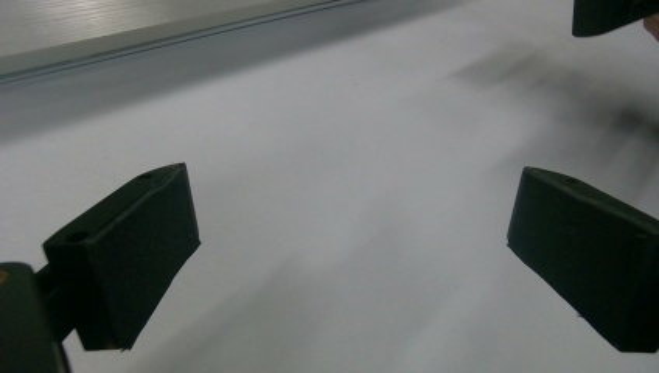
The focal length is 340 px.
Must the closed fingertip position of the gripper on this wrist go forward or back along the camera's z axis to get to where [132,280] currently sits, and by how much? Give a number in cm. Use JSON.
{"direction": "back", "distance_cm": 4.4}

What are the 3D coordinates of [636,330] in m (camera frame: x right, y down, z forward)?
(0.059, 0.028, 0.065)

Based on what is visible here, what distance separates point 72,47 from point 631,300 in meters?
0.249

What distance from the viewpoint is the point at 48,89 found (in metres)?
0.178

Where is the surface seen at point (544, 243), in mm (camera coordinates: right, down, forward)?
(53, 14, 83)

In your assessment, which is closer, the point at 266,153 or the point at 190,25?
the point at 266,153

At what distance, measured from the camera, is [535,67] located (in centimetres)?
28.8

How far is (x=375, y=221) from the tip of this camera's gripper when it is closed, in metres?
0.054

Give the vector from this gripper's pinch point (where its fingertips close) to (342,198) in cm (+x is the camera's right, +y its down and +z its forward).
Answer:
(-0.3, 0.4, 5.6)

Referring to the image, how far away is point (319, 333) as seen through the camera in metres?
0.127

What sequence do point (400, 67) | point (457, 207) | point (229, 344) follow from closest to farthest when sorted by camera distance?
point (229, 344), point (457, 207), point (400, 67)

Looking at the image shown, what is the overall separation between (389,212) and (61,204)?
0.476 feet

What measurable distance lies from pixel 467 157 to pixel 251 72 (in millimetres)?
145

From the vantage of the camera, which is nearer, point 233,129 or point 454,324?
point 454,324

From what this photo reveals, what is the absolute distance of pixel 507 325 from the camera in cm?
14.1

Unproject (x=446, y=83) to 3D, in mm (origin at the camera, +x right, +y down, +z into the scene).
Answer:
(87, -77, 249)

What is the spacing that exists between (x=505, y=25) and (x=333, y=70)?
21.1 centimetres

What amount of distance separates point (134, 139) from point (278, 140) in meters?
0.072

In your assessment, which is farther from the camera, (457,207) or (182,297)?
(457,207)

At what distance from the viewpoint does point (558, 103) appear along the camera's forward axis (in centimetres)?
26.0

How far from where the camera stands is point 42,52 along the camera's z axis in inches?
6.87

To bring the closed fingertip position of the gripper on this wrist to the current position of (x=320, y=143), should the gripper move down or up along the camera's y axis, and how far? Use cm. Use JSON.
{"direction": "up", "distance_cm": 2.6}

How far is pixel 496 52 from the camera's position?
0.293 metres

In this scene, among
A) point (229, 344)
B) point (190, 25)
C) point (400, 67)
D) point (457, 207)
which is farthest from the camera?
point (400, 67)

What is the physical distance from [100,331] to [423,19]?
1.083 feet

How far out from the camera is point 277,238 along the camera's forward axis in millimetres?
148

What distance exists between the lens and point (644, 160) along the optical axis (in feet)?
0.768
